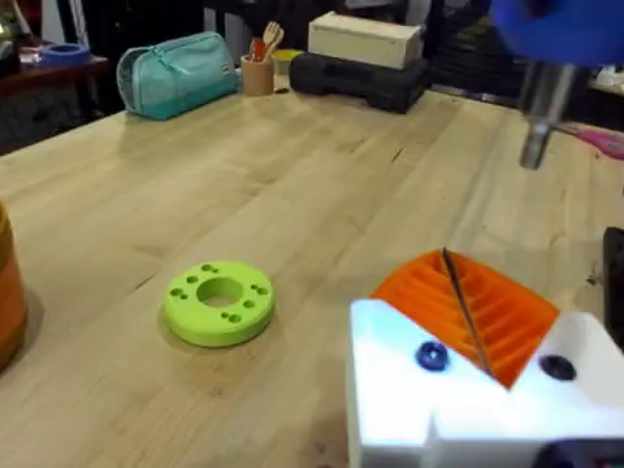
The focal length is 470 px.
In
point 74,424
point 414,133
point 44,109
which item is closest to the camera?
point 74,424

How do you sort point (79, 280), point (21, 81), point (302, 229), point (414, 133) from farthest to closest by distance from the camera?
1. point (21, 81)
2. point (414, 133)
3. point (302, 229)
4. point (79, 280)

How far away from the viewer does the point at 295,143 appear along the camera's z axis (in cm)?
69.2

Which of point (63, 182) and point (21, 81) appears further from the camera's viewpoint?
point (21, 81)

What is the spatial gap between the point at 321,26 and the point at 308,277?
1.989ft

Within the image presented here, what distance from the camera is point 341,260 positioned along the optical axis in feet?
1.527

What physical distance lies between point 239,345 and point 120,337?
92 millimetres

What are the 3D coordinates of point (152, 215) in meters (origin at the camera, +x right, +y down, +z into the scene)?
(-0.170, -0.020, 0.512)

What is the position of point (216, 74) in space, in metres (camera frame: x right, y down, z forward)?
(-0.159, -0.266, 0.800)

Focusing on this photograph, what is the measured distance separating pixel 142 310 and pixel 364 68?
615 millimetres

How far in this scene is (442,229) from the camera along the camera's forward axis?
0.524 m

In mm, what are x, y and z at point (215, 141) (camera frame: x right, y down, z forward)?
(-138, -132, 682)

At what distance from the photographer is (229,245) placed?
0.475 metres

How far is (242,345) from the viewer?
368 millimetres

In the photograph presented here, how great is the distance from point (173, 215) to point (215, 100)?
37.0cm

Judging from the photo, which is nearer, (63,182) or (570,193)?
(63,182)

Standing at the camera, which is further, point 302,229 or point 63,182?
point 63,182

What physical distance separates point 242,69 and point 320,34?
168mm

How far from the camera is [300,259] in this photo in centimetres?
46.4

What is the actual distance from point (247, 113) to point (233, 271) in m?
0.435

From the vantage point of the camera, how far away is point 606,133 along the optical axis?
808 mm

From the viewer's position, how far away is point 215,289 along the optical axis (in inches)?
15.85

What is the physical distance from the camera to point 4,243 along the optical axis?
0.318 metres
